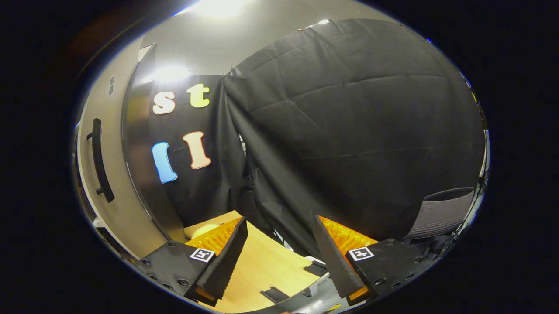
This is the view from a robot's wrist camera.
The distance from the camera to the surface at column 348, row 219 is 60.8 cm.
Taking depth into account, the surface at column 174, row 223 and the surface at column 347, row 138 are 88.8 cm apart.
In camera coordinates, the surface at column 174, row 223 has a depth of 42.9 cm.
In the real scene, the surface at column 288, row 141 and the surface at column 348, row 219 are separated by 58.4 cm, point to point.
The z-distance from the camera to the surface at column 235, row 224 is 12.1 cm.
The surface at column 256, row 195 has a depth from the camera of 106.4 cm.
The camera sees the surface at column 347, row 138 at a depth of 53.7 cm.
